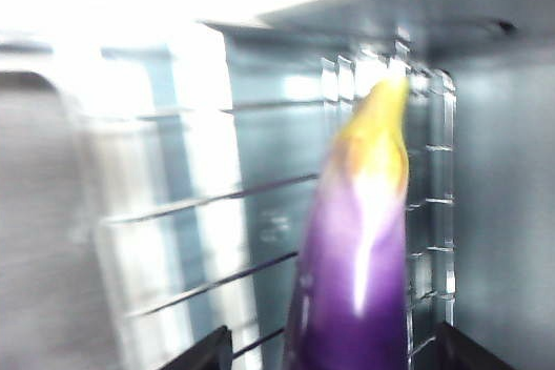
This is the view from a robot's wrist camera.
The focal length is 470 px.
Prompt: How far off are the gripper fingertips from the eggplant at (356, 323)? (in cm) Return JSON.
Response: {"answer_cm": 2.7}

